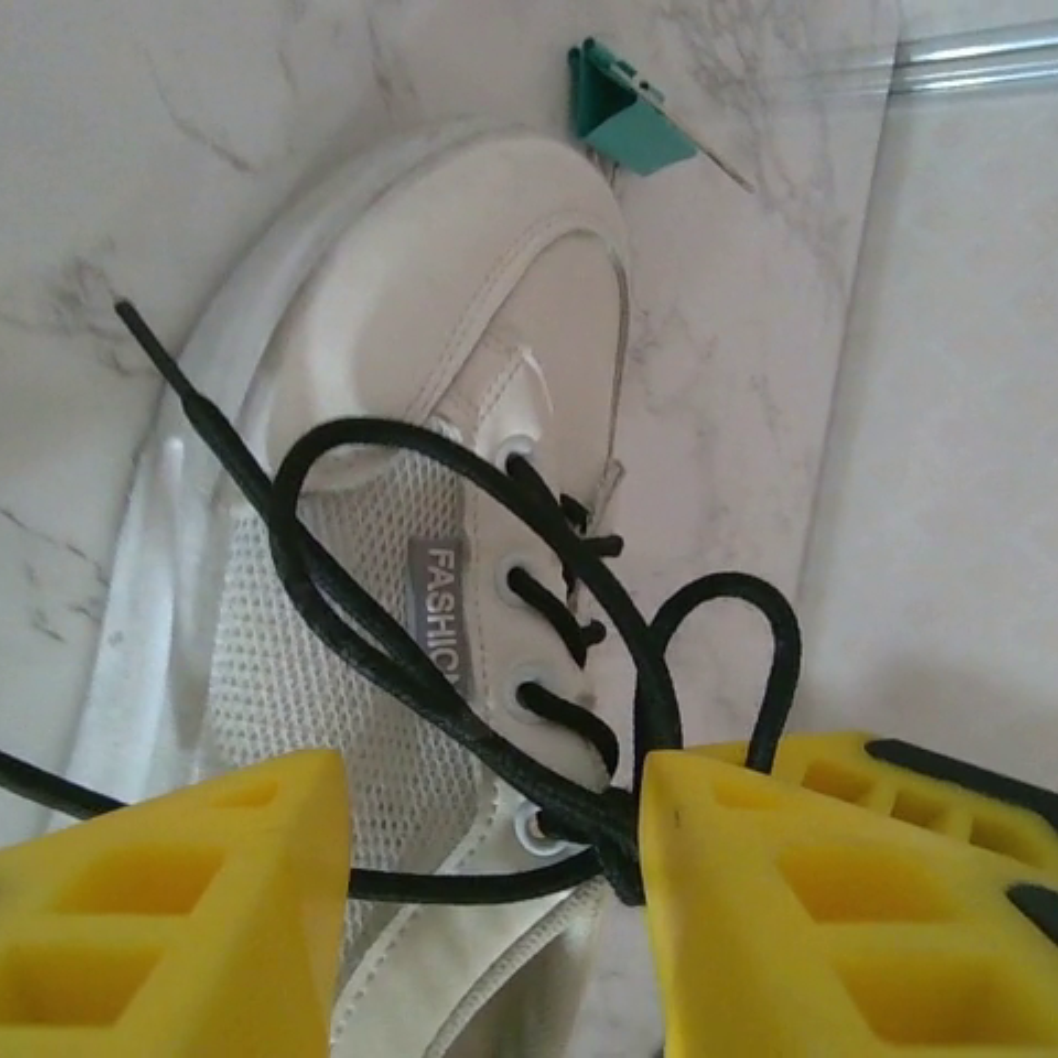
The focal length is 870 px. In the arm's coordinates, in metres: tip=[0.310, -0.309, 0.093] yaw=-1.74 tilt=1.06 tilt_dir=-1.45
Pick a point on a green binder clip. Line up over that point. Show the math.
Green binder clip: pixel (624, 122)
Where the gripper would land: (50, 641)
Gap right in the picture ≈ 0.176 m
Gap up in the picture ≈ 0.101 m
Picture right, in the arm's axes = (cos(yaw), sin(yaw)) = (cos(-1.74), sin(-1.74)) = (-0.168, -0.986)
Picture up, in the arm's axes = (-sin(yaw), cos(yaw)) = (0.986, -0.168)
Move = gap right * picture right + gap up * picture up = 0.176 * (-0.168, -0.986) + 0.101 * (0.986, -0.168) = (0.070, -0.191) m
Goal = tip + move = (0.310, -0.309) + (0.070, -0.191) = (0.380, -0.500) m
Distance to move = sqrt(0.070^2 + (-0.191)^2) = 0.203 m
Lined up before moving (within 0.02 m)? 0.203 >= 0.02, so no
